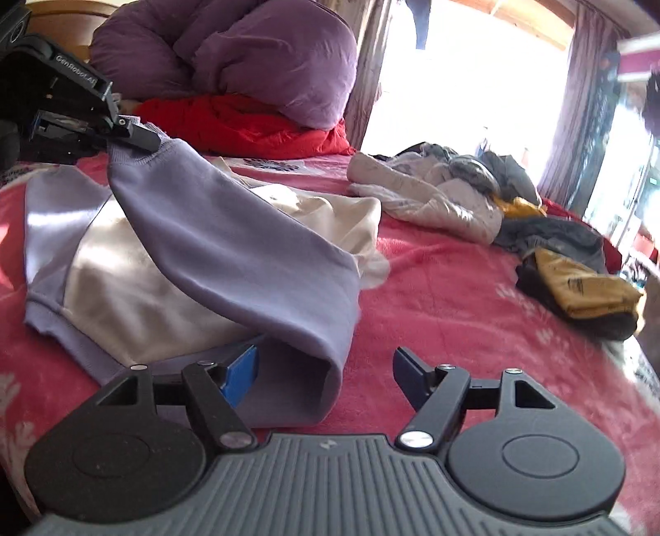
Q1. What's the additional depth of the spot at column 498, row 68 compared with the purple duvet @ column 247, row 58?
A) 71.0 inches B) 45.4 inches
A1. A) 71.0 inches

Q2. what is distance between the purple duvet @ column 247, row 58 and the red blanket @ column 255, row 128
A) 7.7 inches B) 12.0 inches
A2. A) 7.7 inches

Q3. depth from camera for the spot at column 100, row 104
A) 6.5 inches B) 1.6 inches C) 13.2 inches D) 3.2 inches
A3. A) 6.5 inches

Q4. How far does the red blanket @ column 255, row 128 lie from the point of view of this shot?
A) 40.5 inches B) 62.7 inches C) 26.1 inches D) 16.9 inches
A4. C) 26.1 inches

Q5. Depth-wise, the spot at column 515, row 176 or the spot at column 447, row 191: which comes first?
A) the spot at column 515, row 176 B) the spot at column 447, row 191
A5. B) the spot at column 447, row 191

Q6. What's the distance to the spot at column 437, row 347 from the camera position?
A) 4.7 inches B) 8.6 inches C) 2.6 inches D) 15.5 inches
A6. B) 8.6 inches

